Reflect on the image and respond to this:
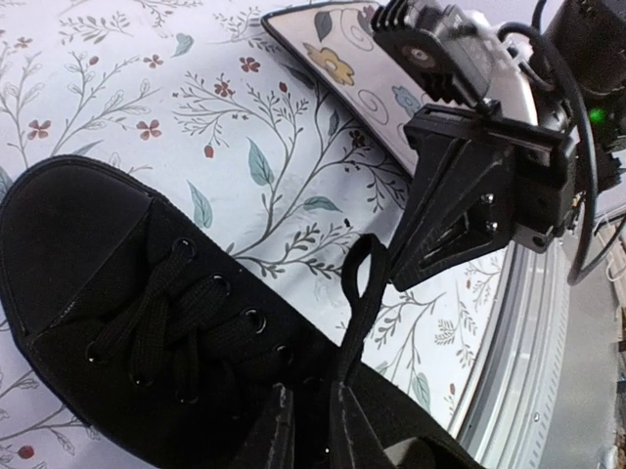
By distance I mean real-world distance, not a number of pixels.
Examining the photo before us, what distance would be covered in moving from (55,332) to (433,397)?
0.212 metres

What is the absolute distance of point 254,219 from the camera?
0.571 ft

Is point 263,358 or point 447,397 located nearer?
point 263,358

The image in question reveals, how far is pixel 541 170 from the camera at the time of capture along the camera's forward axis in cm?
13.2

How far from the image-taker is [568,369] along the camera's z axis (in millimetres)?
313

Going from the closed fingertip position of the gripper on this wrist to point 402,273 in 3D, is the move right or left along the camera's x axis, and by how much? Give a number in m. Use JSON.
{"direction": "right", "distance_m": 0.043}

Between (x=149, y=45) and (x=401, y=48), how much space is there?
0.159 metres

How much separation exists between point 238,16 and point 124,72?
114mm

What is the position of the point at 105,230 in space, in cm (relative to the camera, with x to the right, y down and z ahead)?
(-6.7, 0.0, 9.5)

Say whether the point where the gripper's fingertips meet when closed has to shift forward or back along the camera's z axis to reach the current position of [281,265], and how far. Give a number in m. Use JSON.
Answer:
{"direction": "forward", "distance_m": 0.079}

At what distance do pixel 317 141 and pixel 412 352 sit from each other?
0.151 m

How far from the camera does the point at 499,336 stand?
251 mm

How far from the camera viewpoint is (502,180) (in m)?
0.138

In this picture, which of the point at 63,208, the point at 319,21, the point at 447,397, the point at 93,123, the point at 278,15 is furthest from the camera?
the point at 319,21

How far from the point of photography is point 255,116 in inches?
7.81

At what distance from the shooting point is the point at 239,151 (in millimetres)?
184

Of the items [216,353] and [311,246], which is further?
[311,246]

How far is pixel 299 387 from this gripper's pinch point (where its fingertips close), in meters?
0.009

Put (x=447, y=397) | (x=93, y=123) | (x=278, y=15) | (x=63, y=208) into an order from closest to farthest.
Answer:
(x=63, y=208) → (x=93, y=123) → (x=447, y=397) → (x=278, y=15)

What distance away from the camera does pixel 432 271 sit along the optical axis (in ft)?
0.531

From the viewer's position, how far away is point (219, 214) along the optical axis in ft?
0.541

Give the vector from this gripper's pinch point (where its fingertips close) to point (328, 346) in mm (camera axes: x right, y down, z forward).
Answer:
(6, -9, 23)

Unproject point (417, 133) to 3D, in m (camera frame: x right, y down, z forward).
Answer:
(0.061, -0.055, 0.179)

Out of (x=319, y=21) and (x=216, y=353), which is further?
(x=319, y=21)

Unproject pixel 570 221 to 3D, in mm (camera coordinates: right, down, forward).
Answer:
(462, -15, 467)

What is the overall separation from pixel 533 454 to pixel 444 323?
20.0 centimetres

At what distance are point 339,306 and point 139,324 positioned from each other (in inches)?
4.52
